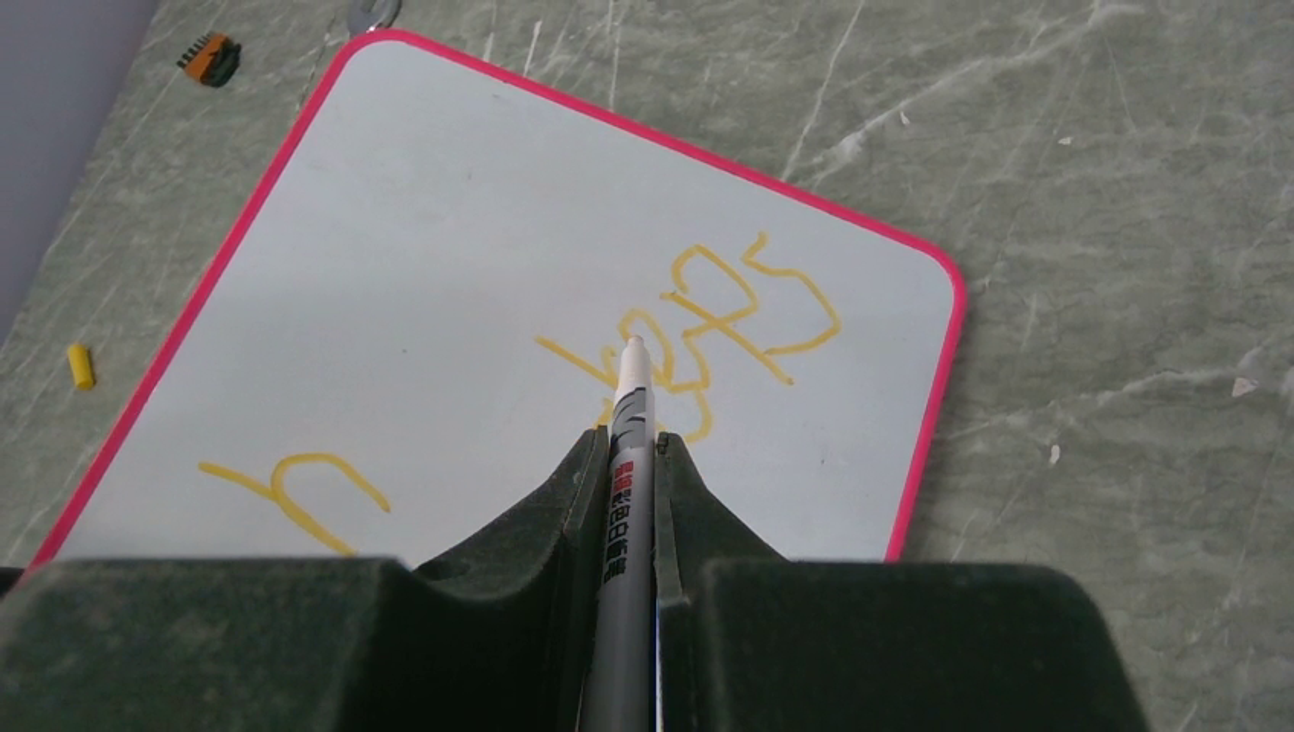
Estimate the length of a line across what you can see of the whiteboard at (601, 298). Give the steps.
Actual size: about 31.9 cm
Endpoints: (196, 295), (962, 301)
Size in pixels = sqrt((962 - 196)^2 + (301 - 295)^2) = 766 px
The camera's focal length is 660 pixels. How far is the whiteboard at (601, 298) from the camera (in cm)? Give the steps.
Distance from the camera = focal length * actual size / size in pixels = 660 * 31.9 / 766 = 27.5 cm
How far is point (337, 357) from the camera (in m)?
0.258
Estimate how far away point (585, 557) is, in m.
0.095
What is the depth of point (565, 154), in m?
0.289
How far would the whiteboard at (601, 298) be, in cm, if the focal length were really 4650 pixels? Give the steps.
Distance from the camera = focal length * actual size / size in pixels = 4650 * 31.9 / 766 = 193.6 cm
